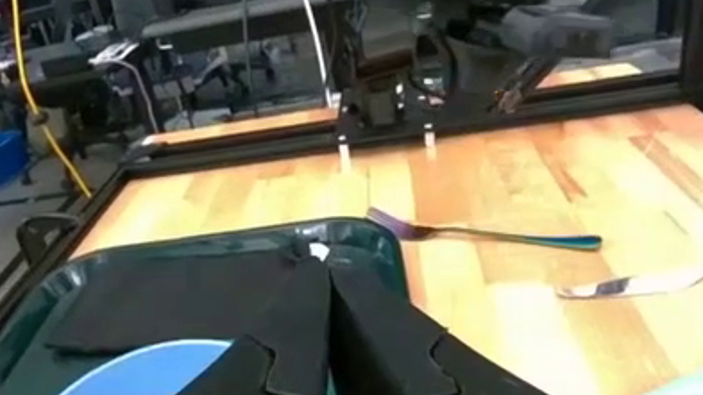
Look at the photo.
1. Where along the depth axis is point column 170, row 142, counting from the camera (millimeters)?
903 millimeters
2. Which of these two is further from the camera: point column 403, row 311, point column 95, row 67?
Point column 95, row 67
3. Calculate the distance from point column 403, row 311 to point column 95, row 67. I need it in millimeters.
2309 millimeters
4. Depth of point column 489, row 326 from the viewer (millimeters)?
448 millimeters
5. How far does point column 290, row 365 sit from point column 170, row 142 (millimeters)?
890 millimeters
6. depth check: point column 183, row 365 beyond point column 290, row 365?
Yes
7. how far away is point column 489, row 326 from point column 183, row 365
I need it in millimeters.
231 millimeters
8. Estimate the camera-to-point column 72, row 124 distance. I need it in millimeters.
3697 millimeters
